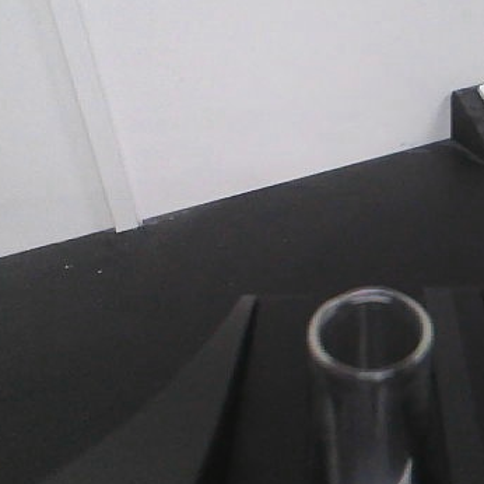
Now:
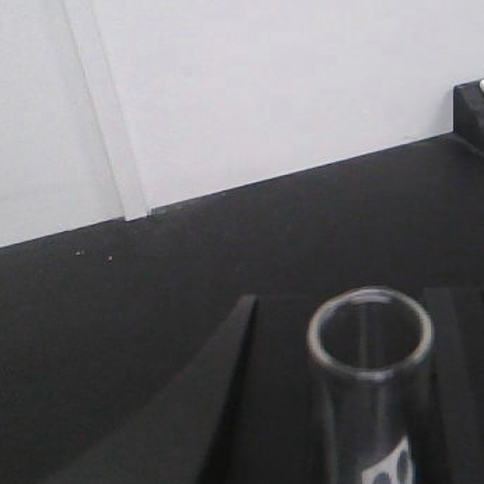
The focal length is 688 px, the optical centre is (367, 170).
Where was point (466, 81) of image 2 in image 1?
[464, 87]
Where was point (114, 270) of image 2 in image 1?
[103, 285]
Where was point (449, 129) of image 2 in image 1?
[447, 136]
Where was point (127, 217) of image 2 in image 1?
[118, 228]
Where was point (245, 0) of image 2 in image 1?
[238, 5]
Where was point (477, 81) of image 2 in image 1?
[476, 87]
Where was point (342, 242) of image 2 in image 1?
[339, 254]
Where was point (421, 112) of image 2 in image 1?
[419, 119]
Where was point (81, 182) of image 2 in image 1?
[70, 193]
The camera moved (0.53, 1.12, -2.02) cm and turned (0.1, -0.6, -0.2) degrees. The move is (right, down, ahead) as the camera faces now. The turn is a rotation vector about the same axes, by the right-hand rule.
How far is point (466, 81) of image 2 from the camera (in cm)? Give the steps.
In image 1: (464, 87)
Lens distortion: small
With the camera's turn undone = (464, 87) rotated by (-0.1, 0.6, 0.2) degrees = (472, 88)
Shift in y = 88 − 81 = 7 px, too small to triangulate
Depth ≈ 93.3 cm
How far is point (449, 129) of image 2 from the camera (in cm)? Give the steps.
In image 1: (447, 136)
Lens distortion: small
With the camera's turn undone = (447, 136) rotated by (-0.1, 0.6, 0.2) degrees = (454, 137)
Shift in y = 137 − 129 = 8 px, too small to triangulate
Depth ≈ 95.2 cm
